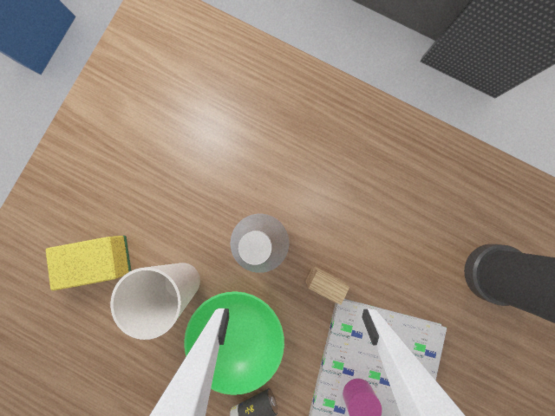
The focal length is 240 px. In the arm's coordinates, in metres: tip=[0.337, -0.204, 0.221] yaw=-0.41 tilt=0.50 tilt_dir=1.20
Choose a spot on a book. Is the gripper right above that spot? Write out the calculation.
Book: at (363, 358)
Spot straight below the gripper: (284, 247)
Offset right in the picture ≈ 0.118 m
Offset up in the picture ≈ -0.160 m
Picture right, in the arm's axes = (cos(yaw), sin(yaw)) = (cos(-0.41), sin(-0.41)) = (0.917, -0.399)
Picture up, in the arm's axes = (-sin(yaw), cos(yaw)) = (0.399, 0.917)
Move = offset right · picture right + offset up · picture up = 0.118 · (0.917, -0.399) + (-0.160) · (0.399, 0.917) = (0.044, -0.194) m
Target = tip + move = (0.337, -0.204) + (0.044, -0.194) = (0.381, -0.398) m
Distance to move = √(0.044² + (-0.194)²) = 0.199 m
Lined up (within 0.02 m)? 0.199 ≥ 0.02, so no
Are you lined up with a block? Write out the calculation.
Block: at (327, 285)
Spot straight below the gripper: (284, 247)
Offset right in the picture ≈ 0.059 m
Offset up in the picture ≈ -0.047 m
Picture right, in the arm's axes = (cos(yaw), sin(yaw)) = (cos(-0.41), sin(-0.41)) = (0.917, -0.399)
Picture up, in the arm's axes = (-sin(yaw), cos(yaw)) = (0.399, 0.917)
Move = offset right · picture right + offset up · picture up = 0.059 · (0.917, -0.399) + (-0.047) · (0.399, 0.917) = (0.035, -0.067) m
Target = tip + move = (0.337, -0.204) + (0.035, -0.067) = (0.372, -0.271) m
Distance to move = √(0.035² + (-0.067)²) = 0.076 m
Lined up (within 0.02 m)? 0.076 ≥ 0.02, so no
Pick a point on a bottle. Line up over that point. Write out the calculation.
Bottle: at (259, 243)
Spot straight below the gripper: (284, 247)
Offset right in the picture ≈ -0.025 m
Offset up in the picture ≈ 0.023 m
Picture right, in the arm's axes = (cos(yaw), sin(yaw)) = (cos(-0.41), sin(-0.41)) = (0.917, -0.399)
Picture up, in the arm's axes = (-sin(yaw), cos(yaw)) = (0.399, 0.917)
Move = offset right · picture right + offset up · picture up = -0.025 · (0.917, -0.399) + 0.023 · (0.399, 0.917) = (-0.014, 0.031) m
Target = tip + move = (0.337, -0.204) + (-0.014, 0.031) = (0.323, -0.173) m
Distance to move = √((-0.014)² + 0.031²) = 0.034 m
Lined up before the move (within 0.02 m)? 0.034 ≥ 0.02, so no
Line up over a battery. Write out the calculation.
Battery: at (257, 406)
Spot straight below the gripper: (284, 247)
Offset right in the picture ≈ -0.039 m
Offset up in the picture ≈ -0.219 m
Picture right, in the arm's axes = (cos(yaw), sin(yaw)) = (cos(-0.41), sin(-0.41)) = (0.917, -0.399)
Picture up, in the arm's axes = (-sin(yaw), cos(yaw)) = (0.399, 0.917)
Move = offset right · picture right + offset up · picture up = -0.039 · (0.917, -0.399) + (-0.219) · (0.399, 0.917) = (-0.123, -0.185) m
Target = tip + move = (0.337, -0.204) + (-0.123, -0.185) = (0.214, -0.389) m
Distance to move = √((-0.123)² + (-0.185)²) = 0.222 m
Lined up before the move (within 0.02 m)? 0.222 ≥ 0.02, so no
